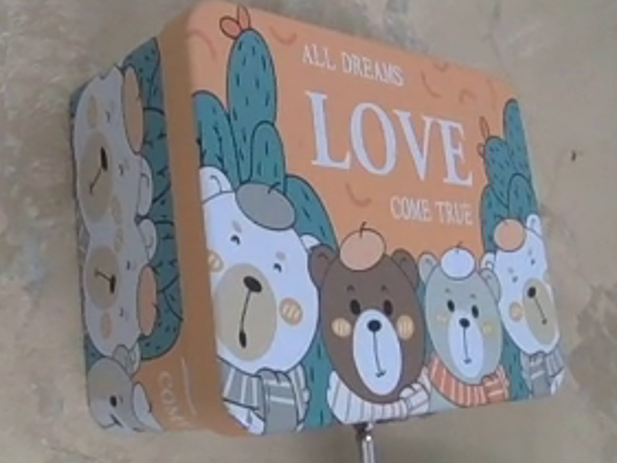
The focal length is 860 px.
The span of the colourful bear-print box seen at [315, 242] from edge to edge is 129 millimetres.
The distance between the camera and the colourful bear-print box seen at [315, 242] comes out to 264 millimetres.
